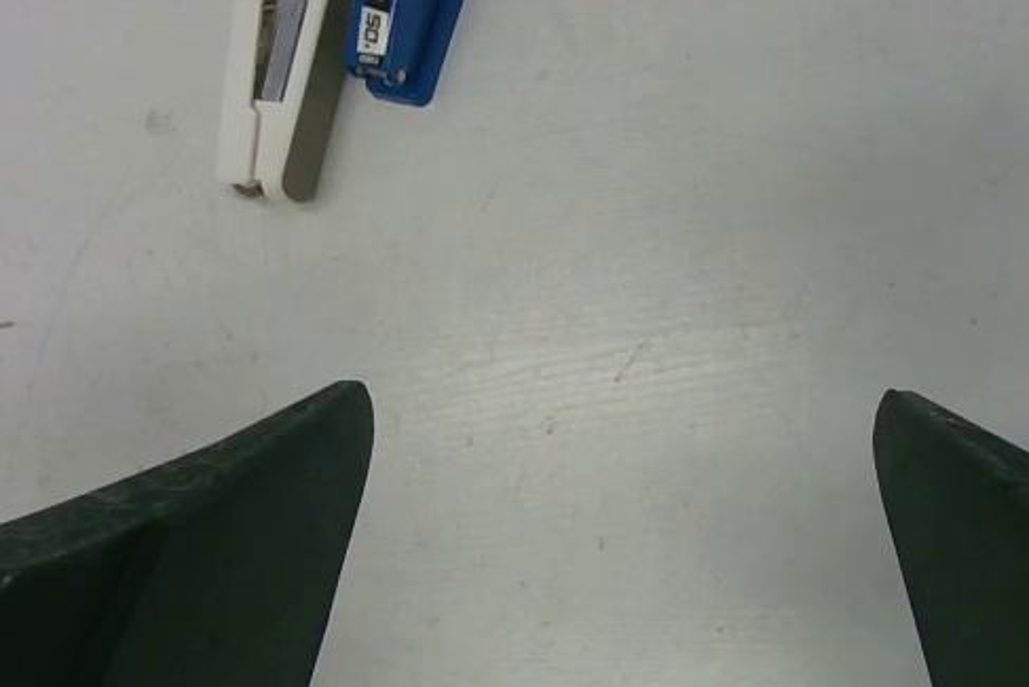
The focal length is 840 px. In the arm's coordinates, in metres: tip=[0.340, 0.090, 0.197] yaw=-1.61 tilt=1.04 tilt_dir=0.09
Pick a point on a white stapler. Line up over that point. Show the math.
White stapler: at (288, 45)
Spot straight below the gripper: (730, 420)
Offset right in the image ≈ -0.198 m
Offset up in the image ≈ 0.168 m
Image right, in the arm's axes = (cos(yaw), sin(yaw)) = (cos(-1.61), sin(-1.61)) = (-0.039, -0.999)
Image up, in the arm's axes = (-sin(yaw), cos(yaw)) = (0.999, -0.039)
Move = offset right × image right + offset up × image up = -0.198 × (-0.039, -0.999) + 0.168 × (0.999, -0.039) = (0.176, 0.191) m
New position = tip + move = (0.340, 0.090) + (0.176, 0.191) = (0.516, 0.281) m
Distance to move = √(0.176² + 0.191²) = 0.260 m
Lined up to begin with (within 0.02 m)? 0.260 ≥ 0.02, so no
